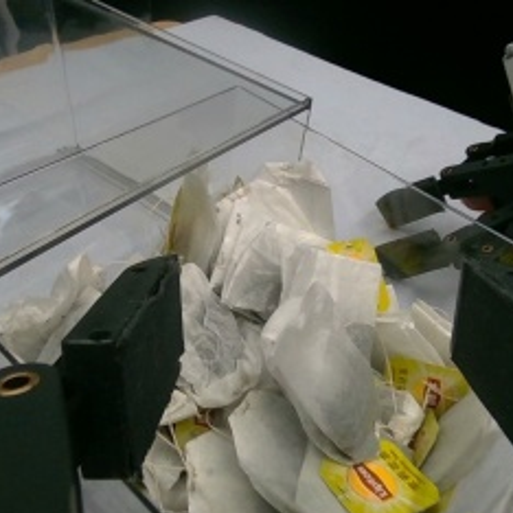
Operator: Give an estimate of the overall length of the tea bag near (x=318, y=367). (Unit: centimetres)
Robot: 5.5
